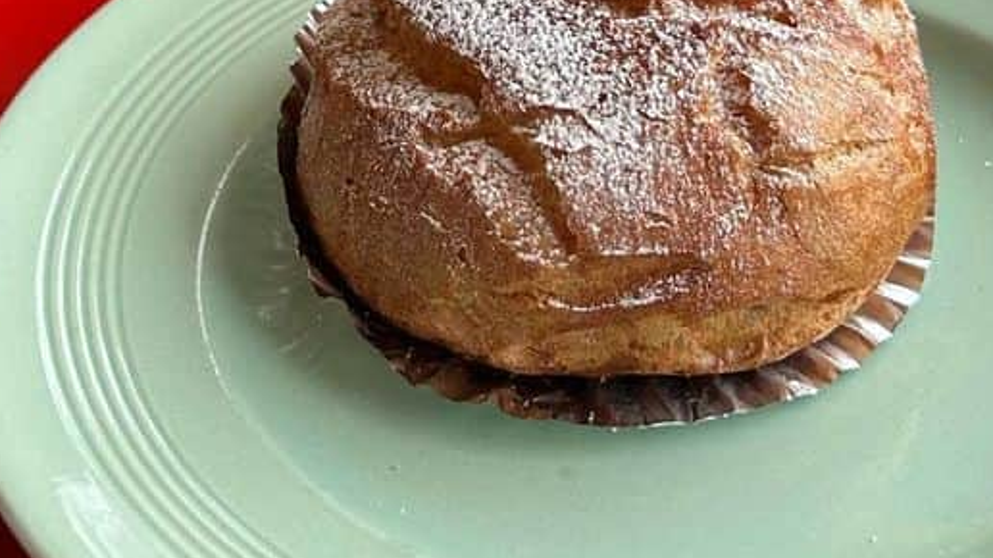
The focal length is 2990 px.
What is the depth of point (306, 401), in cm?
39.5
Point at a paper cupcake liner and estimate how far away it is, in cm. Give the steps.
Location: (628, 389)
Edges: (312, 279), (857, 368)
Span in pixels = sqrt((857 - 312)^2 + (368 - 279)^2) = 552 px
Actual span ≈ 7.3 cm
Depth = focal length * actual span / span in pixels = 2990 * 7.3 / 552 = 39.5 cm
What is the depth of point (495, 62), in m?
0.409
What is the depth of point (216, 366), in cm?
39.8
